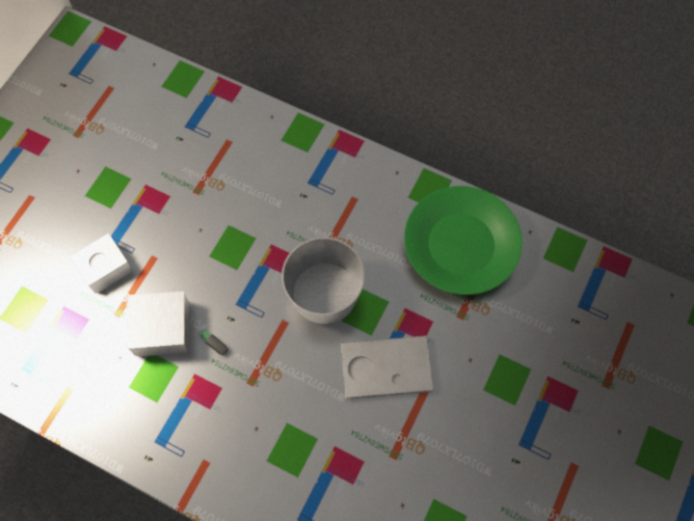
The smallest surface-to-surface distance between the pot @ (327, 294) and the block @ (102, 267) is 9.3 in.
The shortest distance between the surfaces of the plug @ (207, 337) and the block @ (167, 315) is 0.6 in.
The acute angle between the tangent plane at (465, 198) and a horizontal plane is 31°.
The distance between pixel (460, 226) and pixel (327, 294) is 9.1 in.
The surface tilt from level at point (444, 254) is 0°.
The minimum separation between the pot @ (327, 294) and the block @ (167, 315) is 5.7 in.
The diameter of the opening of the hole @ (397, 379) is 0.6 in.
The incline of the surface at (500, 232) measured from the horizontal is 27°.
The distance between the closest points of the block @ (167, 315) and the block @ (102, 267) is 2.0 in.
